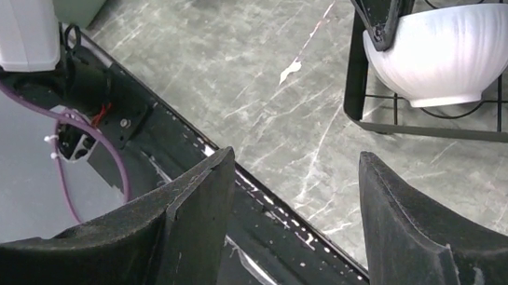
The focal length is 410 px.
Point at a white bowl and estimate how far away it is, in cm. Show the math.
Location: (446, 59)
Endpoints: (438, 9), (449, 104)
Span in the image = √((449 - 438)² + (104 - 9)²) = 96 px
Actual span ≈ 7.0 cm
Depth = focal length × actual span / span in the image = 410 × 7.0 / 96 = 29.9 cm
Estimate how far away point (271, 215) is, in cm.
43.3
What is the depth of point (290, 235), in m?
0.419
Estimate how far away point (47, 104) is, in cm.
47.8
